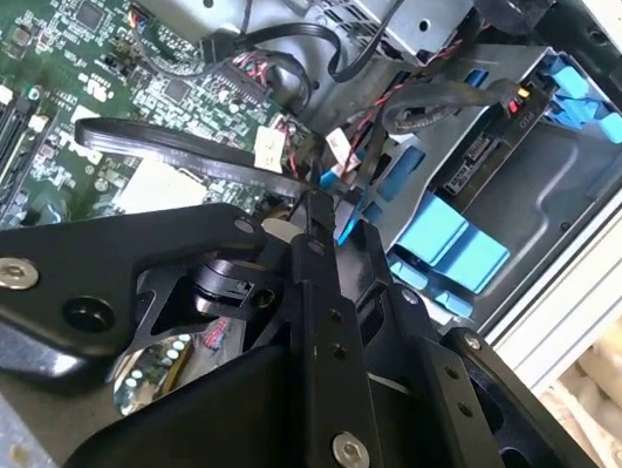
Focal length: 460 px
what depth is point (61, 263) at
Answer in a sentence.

From where the picture was taken, point (61, 263) is about 7.4 cm away.

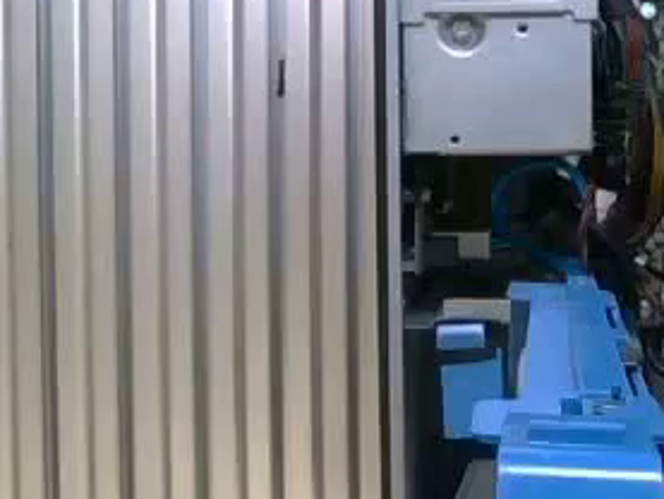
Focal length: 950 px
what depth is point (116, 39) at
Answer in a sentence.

From where the picture was taken, point (116, 39) is about 50.0 cm away.

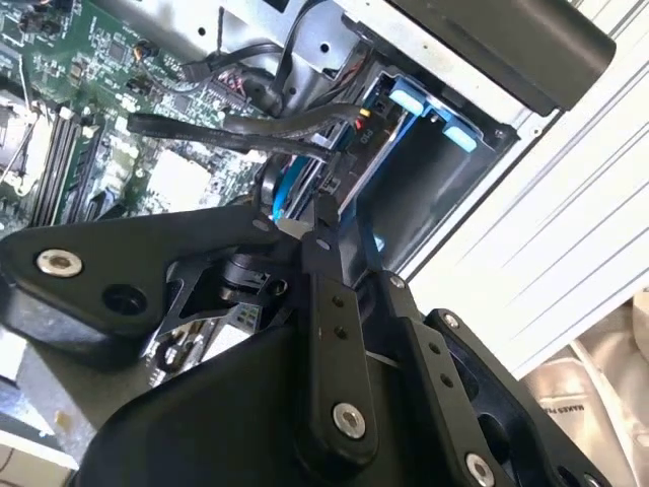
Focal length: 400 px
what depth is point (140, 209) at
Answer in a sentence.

From where the picture was taken, point (140, 209) is about 37.5 cm away.

